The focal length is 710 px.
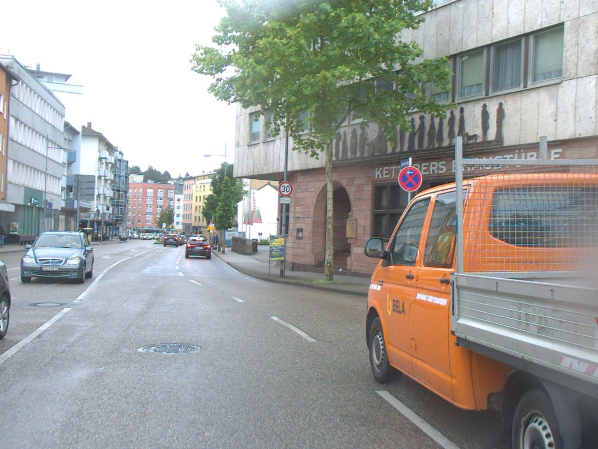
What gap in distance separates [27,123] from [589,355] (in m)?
64.5

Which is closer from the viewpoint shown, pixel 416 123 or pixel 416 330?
pixel 416 330

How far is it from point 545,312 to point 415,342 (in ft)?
8.04

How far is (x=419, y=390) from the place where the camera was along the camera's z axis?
673 cm

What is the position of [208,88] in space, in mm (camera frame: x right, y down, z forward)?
(-3063, -4391, 23938)

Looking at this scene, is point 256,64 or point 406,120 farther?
point 406,120

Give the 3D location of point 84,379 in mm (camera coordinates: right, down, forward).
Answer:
(-2172, 1497, 7107)

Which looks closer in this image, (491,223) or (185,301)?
(491,223)

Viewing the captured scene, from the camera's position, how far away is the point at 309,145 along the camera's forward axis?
86.8 feet

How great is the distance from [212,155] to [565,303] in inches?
2518

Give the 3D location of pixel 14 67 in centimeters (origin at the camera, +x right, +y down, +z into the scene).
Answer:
(-2315, -1220, 5692)

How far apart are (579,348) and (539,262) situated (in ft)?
4.54

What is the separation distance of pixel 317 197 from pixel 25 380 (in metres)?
25.4

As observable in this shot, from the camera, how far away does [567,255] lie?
4.80 metres

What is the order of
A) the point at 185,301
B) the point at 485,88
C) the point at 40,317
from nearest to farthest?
1. the point at 40,317
2. the point at 185,301
3. the point at 485,88

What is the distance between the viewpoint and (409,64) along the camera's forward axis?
21.5 metres

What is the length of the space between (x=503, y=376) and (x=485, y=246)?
32.1 inches

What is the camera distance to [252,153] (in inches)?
1461

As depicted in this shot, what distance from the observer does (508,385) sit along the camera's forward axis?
471 cm

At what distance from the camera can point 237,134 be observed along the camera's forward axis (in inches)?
1523

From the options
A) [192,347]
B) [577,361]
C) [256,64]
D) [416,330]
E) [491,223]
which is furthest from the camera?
[256,64]

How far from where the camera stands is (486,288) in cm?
458

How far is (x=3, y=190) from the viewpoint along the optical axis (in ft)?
183
